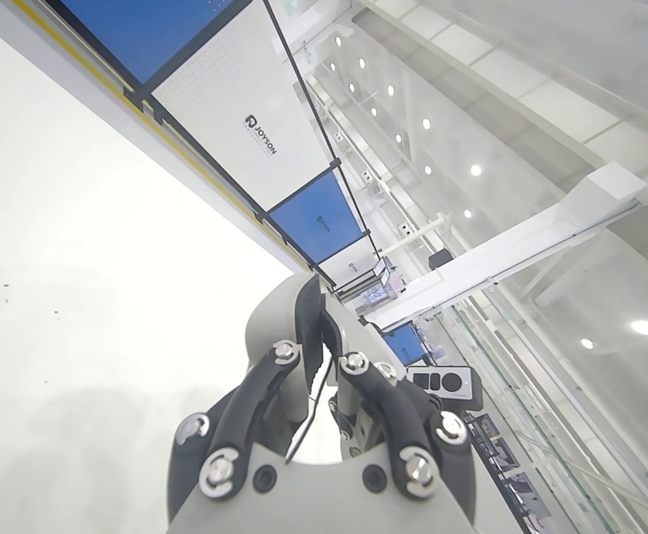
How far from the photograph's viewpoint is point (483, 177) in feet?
13.741

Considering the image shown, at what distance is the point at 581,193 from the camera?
2555 millimetres

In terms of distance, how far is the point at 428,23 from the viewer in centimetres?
398.4

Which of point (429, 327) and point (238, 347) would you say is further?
point (429, 327)

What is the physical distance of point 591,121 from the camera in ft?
8.893

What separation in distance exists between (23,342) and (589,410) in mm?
5874

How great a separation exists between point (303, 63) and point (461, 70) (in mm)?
3672

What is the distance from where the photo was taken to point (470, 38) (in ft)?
11.870

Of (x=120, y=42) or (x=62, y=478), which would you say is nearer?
(x=62, y=478)

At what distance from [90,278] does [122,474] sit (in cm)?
15.2

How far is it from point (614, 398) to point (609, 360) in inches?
25.25

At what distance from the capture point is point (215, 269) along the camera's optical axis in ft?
1.294

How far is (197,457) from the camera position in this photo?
0.217 feet

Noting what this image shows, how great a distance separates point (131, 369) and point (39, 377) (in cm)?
5.8

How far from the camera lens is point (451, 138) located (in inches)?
175.85

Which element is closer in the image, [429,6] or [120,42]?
[120,42]

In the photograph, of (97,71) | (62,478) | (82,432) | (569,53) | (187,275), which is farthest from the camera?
(569,53)

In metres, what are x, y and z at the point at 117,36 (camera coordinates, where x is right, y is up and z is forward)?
(-1.202, 1.338, 1.583)

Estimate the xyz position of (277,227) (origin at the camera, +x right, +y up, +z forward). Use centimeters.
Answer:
(-49.8, 41.3, 285.0)

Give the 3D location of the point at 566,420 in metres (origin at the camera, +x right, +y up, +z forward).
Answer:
(3.929, -2.476, 3.939)

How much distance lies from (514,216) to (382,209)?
2.435 m

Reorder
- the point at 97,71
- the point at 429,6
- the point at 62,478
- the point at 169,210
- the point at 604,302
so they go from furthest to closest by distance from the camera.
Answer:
1. the point at 429,6
2. the point at 604,302
3. the point at 97,71
4. the point at 169,210
5. the point at 62,478

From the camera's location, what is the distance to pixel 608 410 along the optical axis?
11.497 feet
